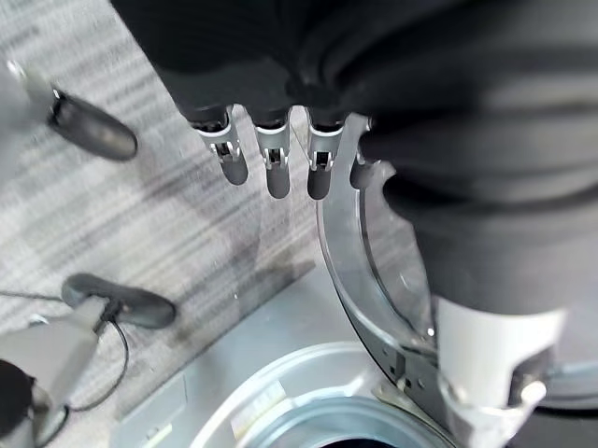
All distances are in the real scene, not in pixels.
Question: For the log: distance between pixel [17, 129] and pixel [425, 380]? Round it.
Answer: Approx. 0.52 m.

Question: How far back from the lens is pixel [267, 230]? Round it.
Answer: Approx. 0.58 m.

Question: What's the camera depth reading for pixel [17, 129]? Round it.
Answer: Approx. 0.33 m.

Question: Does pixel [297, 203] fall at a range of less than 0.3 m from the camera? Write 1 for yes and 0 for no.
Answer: 0

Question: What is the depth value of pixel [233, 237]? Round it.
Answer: Approx. 0.56 m.

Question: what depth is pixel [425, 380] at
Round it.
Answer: Approx. 0.28 m.

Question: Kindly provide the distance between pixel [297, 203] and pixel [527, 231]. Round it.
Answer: Approx. 0.56 m.

